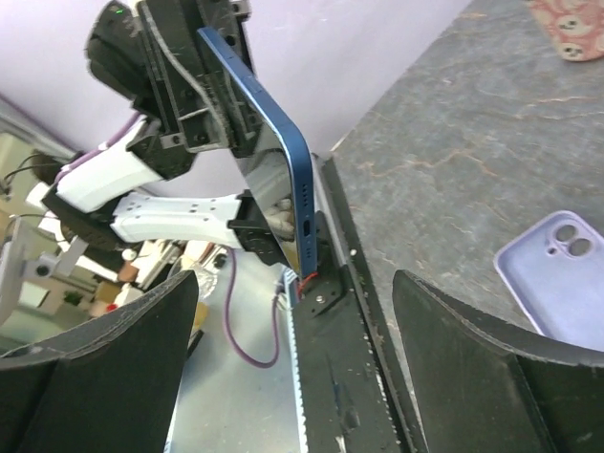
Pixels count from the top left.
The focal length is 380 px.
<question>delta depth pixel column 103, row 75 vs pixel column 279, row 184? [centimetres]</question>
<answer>Estimated 17.6 cm.</answer>
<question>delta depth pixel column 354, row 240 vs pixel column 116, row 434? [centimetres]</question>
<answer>Estimated 46.0 cm.</answer>
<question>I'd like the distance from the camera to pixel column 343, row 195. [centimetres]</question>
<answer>About 62.4 cm from the camera.</answer>
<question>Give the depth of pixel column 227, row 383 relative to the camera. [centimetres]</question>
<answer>Looks like 61.5 cm.</answer>
